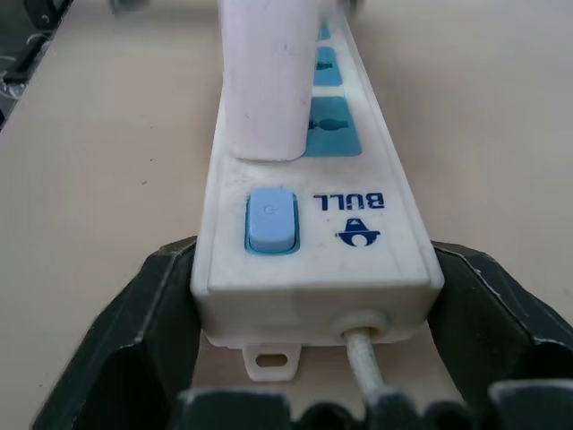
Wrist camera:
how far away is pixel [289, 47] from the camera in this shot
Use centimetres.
7.9 centimetres
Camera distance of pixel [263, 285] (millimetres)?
73 millimetres
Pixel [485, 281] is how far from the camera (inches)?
2.7 inches
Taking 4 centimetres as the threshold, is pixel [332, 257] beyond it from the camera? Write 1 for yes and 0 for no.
1
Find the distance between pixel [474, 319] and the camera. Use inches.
2.7 inches
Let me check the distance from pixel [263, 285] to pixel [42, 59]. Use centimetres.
21.4 centimetres
